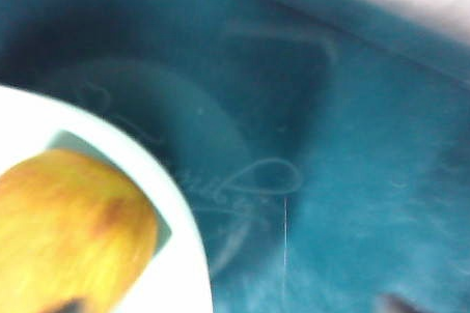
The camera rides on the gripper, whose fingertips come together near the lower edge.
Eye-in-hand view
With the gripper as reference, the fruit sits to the left.
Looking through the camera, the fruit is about twelve centimetres away.
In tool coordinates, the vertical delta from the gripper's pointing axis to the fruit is two centimetres up.
